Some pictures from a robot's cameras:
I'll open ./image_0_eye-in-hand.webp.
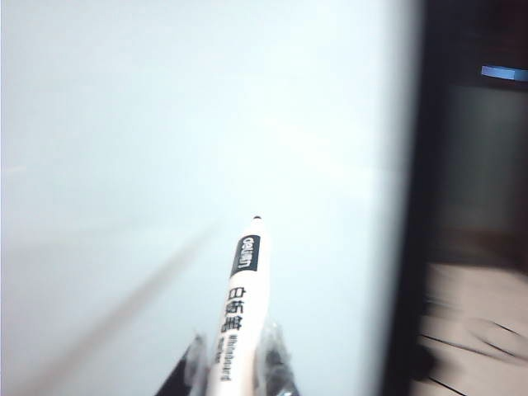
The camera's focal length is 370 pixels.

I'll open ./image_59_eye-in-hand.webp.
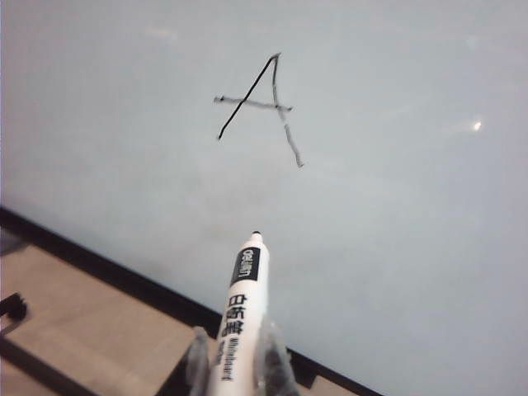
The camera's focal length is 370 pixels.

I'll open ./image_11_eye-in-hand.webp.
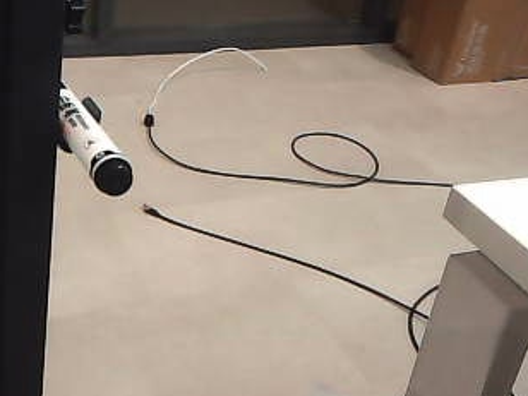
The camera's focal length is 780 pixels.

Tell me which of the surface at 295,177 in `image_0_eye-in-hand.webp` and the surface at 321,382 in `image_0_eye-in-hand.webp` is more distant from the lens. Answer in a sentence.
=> The surface at 321,382 in `image_0_eye-in-hand.webp` lies farther out.
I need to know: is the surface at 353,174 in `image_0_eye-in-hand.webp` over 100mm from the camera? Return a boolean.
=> true
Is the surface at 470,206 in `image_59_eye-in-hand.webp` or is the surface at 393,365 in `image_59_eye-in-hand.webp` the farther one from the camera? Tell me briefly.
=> the surface at 393,365 in `image_59_eye-in-hand.webp`
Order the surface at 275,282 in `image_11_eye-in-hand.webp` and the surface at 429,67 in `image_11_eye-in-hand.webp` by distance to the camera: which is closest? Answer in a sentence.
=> It's the surface at 275,282 in `image_11_eye-in-hand.webp`.
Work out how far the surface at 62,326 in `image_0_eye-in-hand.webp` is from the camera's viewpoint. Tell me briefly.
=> Depth: 257mm.
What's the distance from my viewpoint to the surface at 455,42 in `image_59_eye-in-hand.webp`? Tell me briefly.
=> Looks like 285mm.
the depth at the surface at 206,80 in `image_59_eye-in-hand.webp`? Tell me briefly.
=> About 379mm from the camera.
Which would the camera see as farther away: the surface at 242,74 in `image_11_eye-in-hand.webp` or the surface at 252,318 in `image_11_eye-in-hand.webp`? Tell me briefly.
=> Looks like the surface at 242,74 in `image_11_eye-in-hand.webp`.
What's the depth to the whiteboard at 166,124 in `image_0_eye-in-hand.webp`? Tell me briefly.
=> About 235mm from the camera.
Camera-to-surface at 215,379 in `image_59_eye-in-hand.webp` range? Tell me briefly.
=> 81mm, roughly.
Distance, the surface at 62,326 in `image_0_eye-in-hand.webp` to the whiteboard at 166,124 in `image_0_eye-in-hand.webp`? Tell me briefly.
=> Roughly 156mm.
